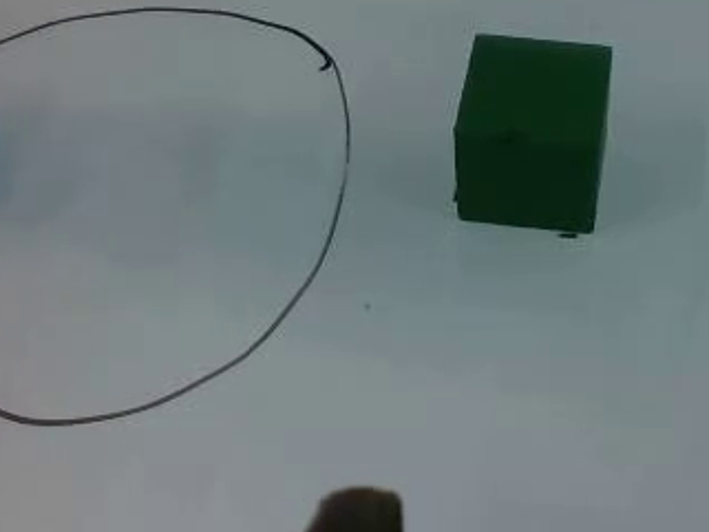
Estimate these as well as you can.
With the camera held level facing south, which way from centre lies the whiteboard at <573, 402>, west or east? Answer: west
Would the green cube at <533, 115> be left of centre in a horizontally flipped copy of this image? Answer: yes
